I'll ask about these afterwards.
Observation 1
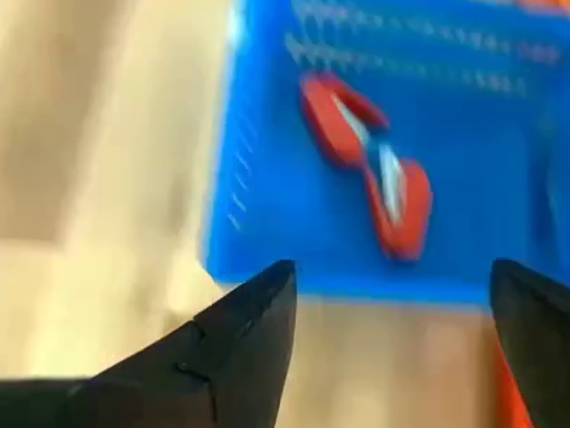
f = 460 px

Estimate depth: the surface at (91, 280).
Seen from the camera, the surface at (91, 280) lies at a depth of 0.194 m.
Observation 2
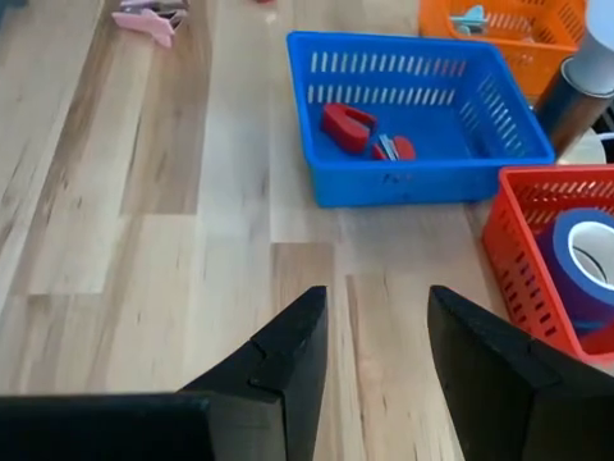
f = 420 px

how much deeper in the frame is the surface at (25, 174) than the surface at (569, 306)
Behind the surface at (569, 306), at a greater camera distance, sits the surface at (25, 174), by 0.051 m.
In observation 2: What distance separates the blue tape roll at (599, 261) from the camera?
The blue tape roll at (599, 261) sits 0.228 m from the camera.
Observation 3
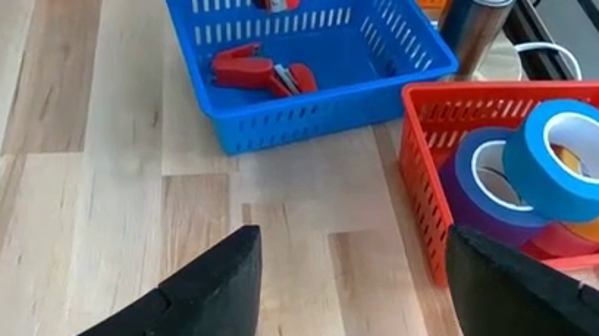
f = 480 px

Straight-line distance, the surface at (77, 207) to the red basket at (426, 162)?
From the surface at (77, 207) to the red basket at (426, 162) it is 0.187 m.
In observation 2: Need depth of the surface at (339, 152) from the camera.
The z-distance from the camera to the surface at (339, 152) is 0.293 m.
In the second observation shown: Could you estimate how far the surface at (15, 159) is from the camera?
The scene depth at the surface at (15, 159) is 0.266 m.
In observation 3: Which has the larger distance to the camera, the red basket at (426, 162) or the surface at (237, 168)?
When the red basket at (426, 162) and the surface at (237, 168) are compared by camera distance, the farther is the surface at (237, 168).
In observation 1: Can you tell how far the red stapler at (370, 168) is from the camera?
The photo places the red stapler at (370, 168) at a depth of 0.196 m.
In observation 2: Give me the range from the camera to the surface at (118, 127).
Judging by eye, the surface at (118, 127) is 0.287 m from the camera.
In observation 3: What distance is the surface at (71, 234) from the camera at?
Seen from the camera, the surface at (71, 234) lies at a depth of 0.252 m.
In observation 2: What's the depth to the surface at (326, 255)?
From where the picture was taken, the surface at (326, 255) is about 0.254 m away.
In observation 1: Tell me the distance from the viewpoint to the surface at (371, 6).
The camera sees the surface at (371, 6) at a depth of 0.168 m.
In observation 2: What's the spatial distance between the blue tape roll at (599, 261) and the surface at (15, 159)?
The distance separating the blue tape roll at (599, 261) and the surface at (15, 159) is roughly 0.356 m.
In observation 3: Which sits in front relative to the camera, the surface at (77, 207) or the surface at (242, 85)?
Between the surface at (77, 207) and the surface at (242, 85), the one that comes first in depth is the surface at (77, 207).
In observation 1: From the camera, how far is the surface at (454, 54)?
The surface at (454, 54) sits 0.188 m from the camera.
